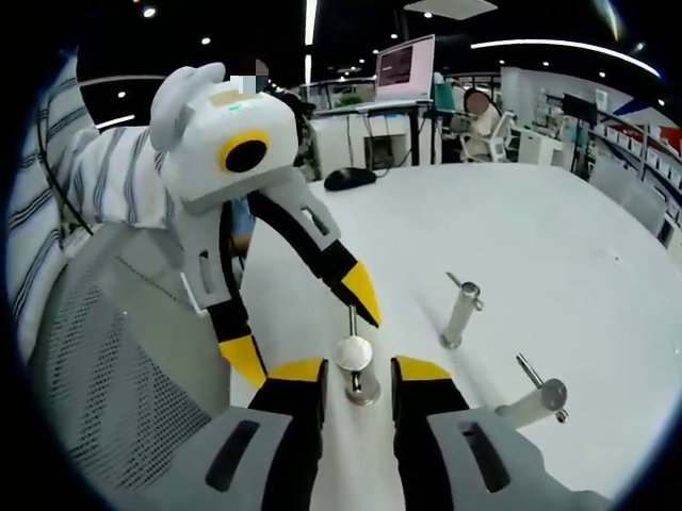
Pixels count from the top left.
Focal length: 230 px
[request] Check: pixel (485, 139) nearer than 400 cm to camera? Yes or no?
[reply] yes
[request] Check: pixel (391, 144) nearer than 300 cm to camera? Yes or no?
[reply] yes
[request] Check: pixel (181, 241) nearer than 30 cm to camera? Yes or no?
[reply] yes
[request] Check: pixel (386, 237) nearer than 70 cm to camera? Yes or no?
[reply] yes
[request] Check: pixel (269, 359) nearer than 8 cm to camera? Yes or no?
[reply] no
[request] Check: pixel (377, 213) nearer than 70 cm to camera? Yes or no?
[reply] yes
